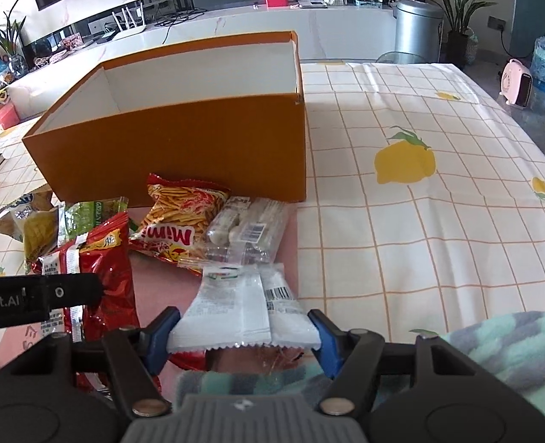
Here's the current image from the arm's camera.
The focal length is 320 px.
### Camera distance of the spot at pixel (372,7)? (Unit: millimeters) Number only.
1380

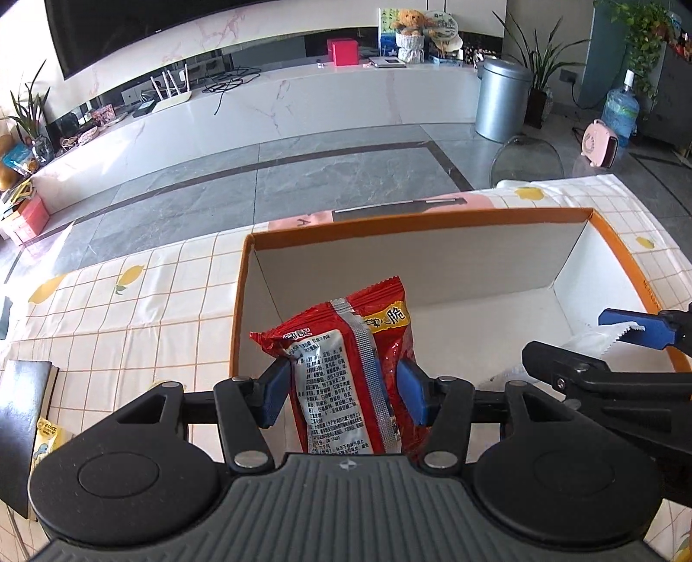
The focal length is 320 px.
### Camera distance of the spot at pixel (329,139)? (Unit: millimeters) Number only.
1348

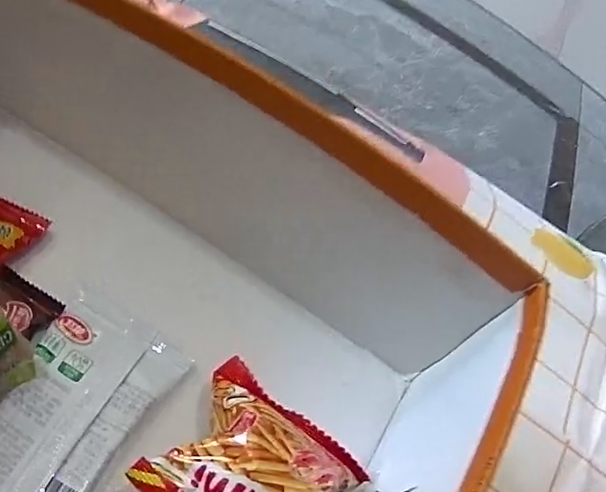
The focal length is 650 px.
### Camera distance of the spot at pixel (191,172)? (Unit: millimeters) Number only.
290

